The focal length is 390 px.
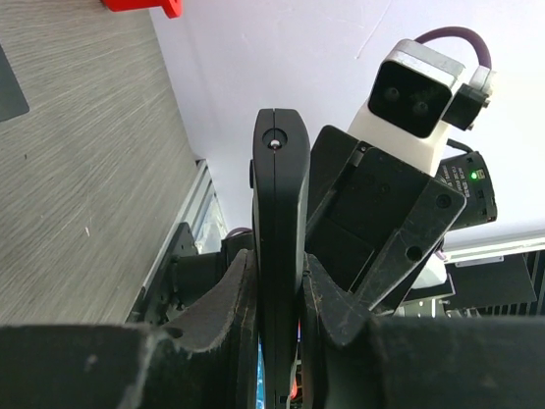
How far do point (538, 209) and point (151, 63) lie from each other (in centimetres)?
80.0

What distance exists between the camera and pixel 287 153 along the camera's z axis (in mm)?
92

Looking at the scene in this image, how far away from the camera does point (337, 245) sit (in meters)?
0.20

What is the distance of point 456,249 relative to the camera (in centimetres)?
82.8

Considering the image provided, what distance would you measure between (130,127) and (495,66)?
1.980ft

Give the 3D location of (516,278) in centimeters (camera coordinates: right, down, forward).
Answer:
(59.4, 18.0, 90.6)

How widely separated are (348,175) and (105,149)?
0.27 meters

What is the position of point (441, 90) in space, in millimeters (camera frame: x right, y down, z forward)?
(87, -58, 195)

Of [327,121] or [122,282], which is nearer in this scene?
[122,282]

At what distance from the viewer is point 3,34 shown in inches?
10.87

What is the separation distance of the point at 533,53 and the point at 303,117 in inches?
15.94

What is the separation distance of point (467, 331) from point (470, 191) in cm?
26.7

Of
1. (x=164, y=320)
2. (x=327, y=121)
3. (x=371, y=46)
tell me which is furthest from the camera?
(x=327, y=121)

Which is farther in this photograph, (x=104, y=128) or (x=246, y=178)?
(x=246, y=178)

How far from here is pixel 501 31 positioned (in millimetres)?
623

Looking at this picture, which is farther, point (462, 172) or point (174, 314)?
point (174, 314)

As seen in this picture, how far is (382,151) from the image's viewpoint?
210mm

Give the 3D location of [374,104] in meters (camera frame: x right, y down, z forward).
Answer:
(0.059, -0.058, 0.220)

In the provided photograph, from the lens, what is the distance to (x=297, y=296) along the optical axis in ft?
0.35

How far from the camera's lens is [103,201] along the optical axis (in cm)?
36.8

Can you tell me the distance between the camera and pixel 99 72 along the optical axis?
40.1 cm

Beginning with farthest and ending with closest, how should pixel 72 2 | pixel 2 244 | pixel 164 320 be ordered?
pixel 164 320, pixel 72 2, pixel 2 244

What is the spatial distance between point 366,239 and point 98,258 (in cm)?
25.0
